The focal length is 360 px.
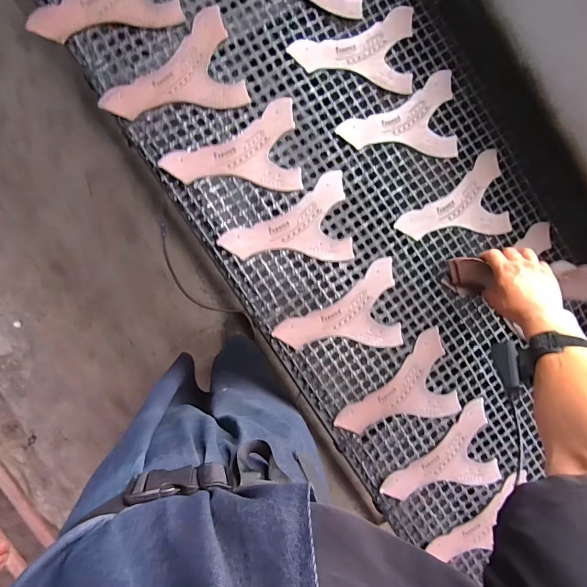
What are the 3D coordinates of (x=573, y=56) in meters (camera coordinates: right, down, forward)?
(0.404, -0.338, 0.526)

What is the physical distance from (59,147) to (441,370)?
1324mm

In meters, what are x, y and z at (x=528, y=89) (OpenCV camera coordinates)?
(0.387, -0.332, 0.600)

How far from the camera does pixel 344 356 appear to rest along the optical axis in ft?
1.90

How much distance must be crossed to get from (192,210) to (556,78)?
0.59m

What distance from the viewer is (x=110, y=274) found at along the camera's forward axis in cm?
121.7

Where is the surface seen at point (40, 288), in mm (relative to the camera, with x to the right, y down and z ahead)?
(-791, -11, 1170)

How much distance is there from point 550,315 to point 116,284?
3.917 feet

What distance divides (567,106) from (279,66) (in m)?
0.46

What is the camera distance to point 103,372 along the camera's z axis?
1.21 meters

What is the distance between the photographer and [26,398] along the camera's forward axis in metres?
1.18

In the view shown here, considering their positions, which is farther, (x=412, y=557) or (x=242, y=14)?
(x=242, y=14)

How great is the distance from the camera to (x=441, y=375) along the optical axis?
1.937ft

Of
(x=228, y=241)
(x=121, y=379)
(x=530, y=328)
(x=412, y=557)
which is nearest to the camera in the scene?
(x=412, y=557)

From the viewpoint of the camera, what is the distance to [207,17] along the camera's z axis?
0.56m

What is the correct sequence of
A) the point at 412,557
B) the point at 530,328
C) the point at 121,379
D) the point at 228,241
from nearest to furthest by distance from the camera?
the point at 412,557
the point at 530,328
the point at 228,241
the point at 121,379

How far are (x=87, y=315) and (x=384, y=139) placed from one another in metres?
1.07

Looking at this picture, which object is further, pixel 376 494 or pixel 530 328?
pixel 376 494

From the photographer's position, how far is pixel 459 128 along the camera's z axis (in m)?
0.62

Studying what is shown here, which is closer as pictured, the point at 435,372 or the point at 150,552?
the point at 150,552

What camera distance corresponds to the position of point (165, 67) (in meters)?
0.56

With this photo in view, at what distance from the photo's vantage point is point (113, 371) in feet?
3.99

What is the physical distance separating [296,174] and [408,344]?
32.9 centimetres
